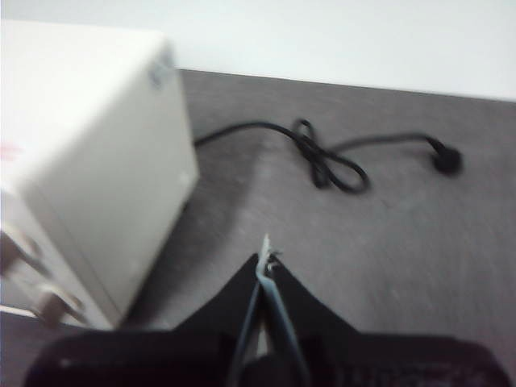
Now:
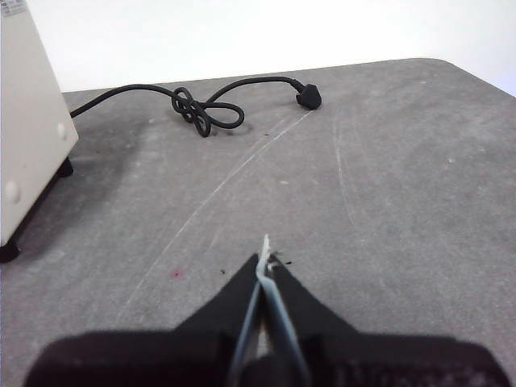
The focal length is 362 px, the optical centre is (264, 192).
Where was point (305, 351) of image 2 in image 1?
on the gripper
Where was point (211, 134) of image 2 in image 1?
[327, 186]
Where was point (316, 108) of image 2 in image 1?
[452, 173]
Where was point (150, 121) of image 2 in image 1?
[266, 144]
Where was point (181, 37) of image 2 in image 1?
[315, 37]
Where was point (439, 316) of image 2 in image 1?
out of view
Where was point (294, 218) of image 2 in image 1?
hidden
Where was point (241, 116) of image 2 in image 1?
[364, 181]
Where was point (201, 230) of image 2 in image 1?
hidden
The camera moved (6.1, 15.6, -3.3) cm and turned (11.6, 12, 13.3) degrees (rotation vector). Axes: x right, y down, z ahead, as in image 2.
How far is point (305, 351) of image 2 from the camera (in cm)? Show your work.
Same point in image 1: it moves with the camera, so can't triangulate
Depth by eye ≈ 6.8 cm
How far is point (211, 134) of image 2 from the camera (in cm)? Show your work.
Same point in image 1: (327, 186)
Lens distortion: small
Corrected for the turn = (327, 186) rotated by (-11.6, -12, -13.3) degrees = (257, 254)
Shift in y = 254 − 134 = 120 px
Pixels from centre = 254 − 192 = 62 px
Depth = (focal length × move down − pixels from centre × move ahead) / shift = (362 × 15.6 − 62 × (-3.3)) / 120 = (5647.2 − (-204.6)) / 120 = 5851.8 / 120 = 48.8 cm
